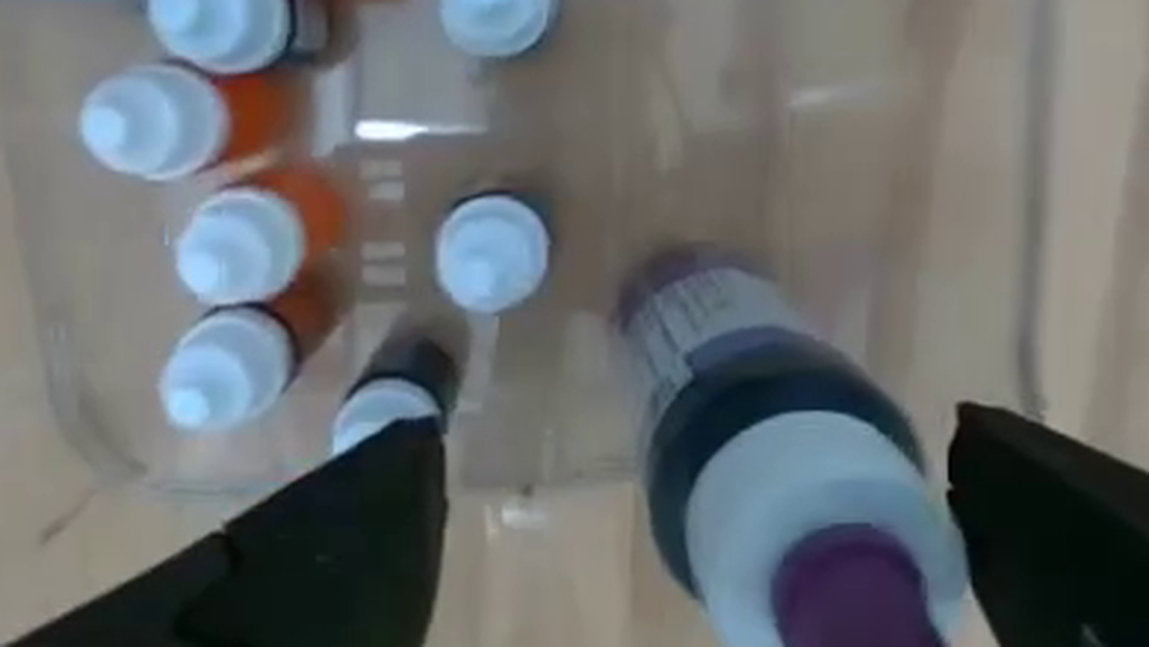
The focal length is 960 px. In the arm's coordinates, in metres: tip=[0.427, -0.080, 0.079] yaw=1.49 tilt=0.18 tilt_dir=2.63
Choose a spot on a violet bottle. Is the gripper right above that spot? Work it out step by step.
Violet bottle: pixel (787, 509)
Going straight down, the gripper lands at: (685, 423)
Error right in the image ~ 0.008 m
Error up in the image ~ -0.004 m
Image right, in the arm's axes = (cos(yaw), sin(yaw)) = (cos(1.49), sin(1.49)) = (0.081, 0.997)
Image up, in the arm's axes = (-sin(yaw), cos(yaw)) = (-0.997, 0.081)
Move = error right * image right + error up * image up = 0.008 * (0.081, 0.997) + (-0.004) * (-0.997, 0.081) = (0.005, 0.008) m
Target = tip + move = (0.427, -0.080) + (0.005, 0.008) = (0.432, -0.072) m
Distance to move = sqrt(0.005**2 + 0.008**2) = 0.009 m
Lined up (within 0.02 m)? 0.009 < 0.02, so yes
